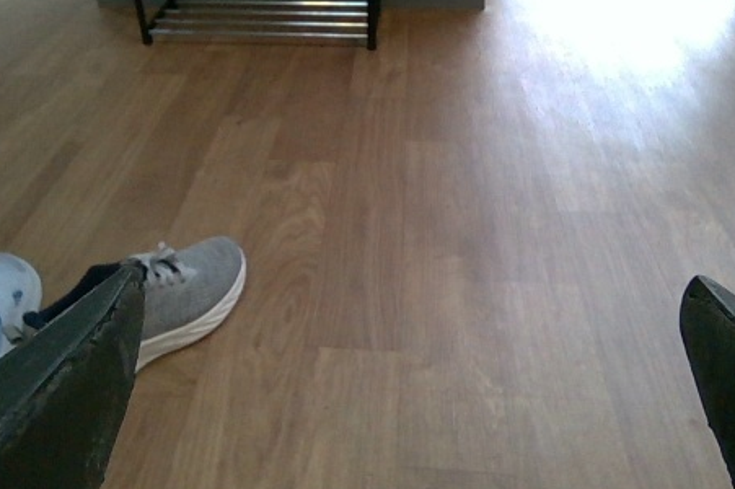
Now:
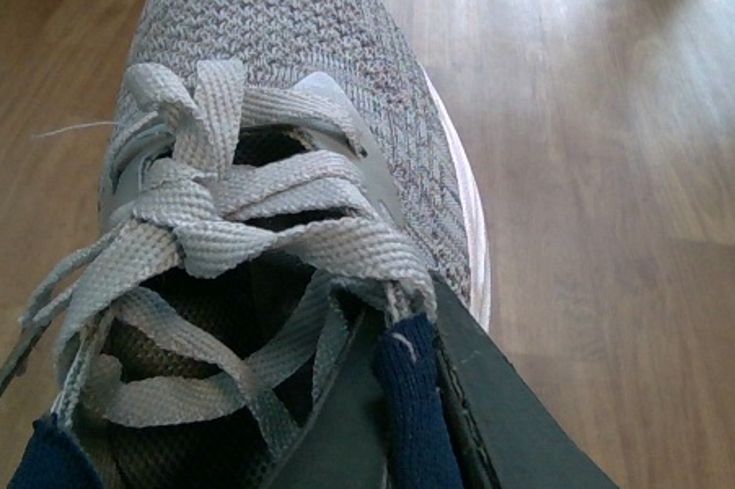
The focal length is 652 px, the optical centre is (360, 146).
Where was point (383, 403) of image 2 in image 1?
on the gripper
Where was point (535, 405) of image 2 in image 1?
on the gripper
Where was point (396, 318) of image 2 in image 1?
on the gripper
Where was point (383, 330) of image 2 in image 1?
on the gripper
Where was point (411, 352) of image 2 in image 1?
on the gripper
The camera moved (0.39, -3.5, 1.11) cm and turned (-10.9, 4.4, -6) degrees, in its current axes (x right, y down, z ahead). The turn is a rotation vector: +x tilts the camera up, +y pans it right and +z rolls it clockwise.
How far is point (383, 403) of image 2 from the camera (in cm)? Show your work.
Match in image 1: it moves with the camera, so can't triangulate
Estimated depth ≈ 6.8 cm
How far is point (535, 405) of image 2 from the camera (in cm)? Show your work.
Match in image 1: it moves with the camera, so can't triangulate
Estimated depth ≈ 6.7 cm
